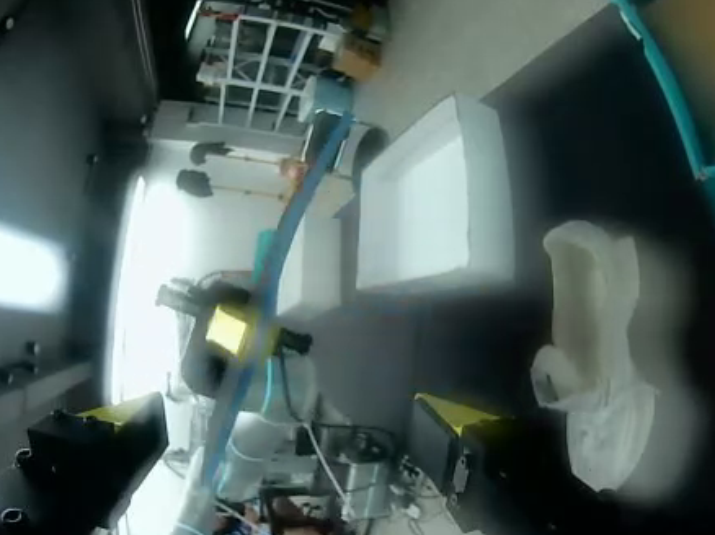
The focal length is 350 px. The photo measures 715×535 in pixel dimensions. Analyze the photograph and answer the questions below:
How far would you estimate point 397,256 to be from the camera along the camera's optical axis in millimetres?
815

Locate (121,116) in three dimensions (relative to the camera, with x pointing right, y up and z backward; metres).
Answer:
(-3.346, 2.288, -3.832)

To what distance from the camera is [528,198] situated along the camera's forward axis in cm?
46.8

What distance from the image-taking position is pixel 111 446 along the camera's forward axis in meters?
0.067

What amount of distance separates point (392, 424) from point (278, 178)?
4.621 m

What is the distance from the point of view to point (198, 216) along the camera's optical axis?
4346 mm

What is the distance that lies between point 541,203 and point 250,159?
191.88 inches

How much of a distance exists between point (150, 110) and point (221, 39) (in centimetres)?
169.7

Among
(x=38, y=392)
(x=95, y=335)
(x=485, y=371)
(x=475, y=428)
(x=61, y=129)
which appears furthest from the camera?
(x=95, y=335)

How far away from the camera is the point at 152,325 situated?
3.917 m

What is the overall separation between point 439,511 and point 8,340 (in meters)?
3.950

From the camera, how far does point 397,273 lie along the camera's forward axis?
0.798 metres

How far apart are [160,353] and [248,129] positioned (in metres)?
3.482

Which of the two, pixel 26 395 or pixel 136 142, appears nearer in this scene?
pixel 26 395

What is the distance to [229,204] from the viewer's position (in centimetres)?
451.7

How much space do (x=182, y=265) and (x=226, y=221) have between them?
86.5cm

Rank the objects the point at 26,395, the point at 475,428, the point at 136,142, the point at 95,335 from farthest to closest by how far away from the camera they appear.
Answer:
the point at 136,142, the point at 95,335, the point at 26,395, the point at 475,428

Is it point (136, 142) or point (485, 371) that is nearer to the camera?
point (485, 371)

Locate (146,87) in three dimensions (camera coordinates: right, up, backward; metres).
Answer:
(-2.865, 2.627, -3.723)

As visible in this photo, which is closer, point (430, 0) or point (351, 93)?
point (430, 0)

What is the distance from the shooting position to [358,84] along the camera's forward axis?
3418 mm

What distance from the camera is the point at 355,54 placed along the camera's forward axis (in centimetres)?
277.4

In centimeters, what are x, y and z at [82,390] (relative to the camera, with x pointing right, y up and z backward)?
(-380.8, -179.0, -349.8)
